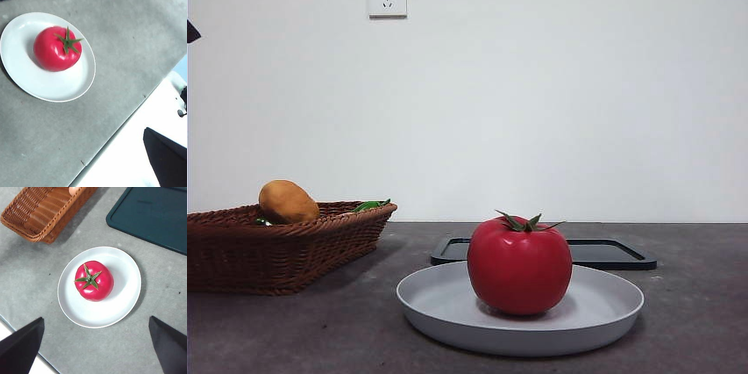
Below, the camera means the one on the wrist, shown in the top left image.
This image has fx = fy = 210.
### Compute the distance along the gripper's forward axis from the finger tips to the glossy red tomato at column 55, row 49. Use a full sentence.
Looking down the gripper's axis, the fingertips are behind the glossy red tomato at column 55, row 49 by 233 millimeters.

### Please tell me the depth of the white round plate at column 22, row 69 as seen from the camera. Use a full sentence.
The depth of the white round plate at column 22, row 69 is 366 millimeters.

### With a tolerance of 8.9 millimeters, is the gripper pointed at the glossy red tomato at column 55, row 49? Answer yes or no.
No

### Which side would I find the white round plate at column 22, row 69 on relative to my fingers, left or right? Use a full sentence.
To line up with the white round plate at column 22, row 69, the gripper must shift left.

